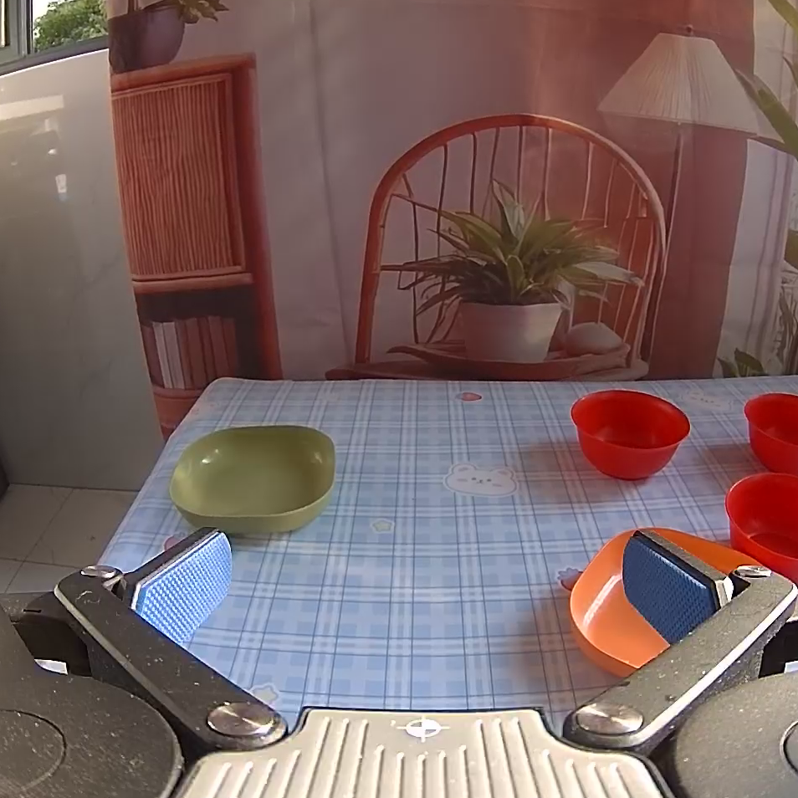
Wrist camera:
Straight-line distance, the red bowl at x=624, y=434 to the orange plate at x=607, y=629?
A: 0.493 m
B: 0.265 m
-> B
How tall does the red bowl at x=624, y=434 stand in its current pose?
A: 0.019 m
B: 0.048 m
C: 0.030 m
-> B
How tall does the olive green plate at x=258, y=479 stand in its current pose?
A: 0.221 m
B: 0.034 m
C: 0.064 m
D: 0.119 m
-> B
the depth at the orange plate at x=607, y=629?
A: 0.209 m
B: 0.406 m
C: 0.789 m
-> B
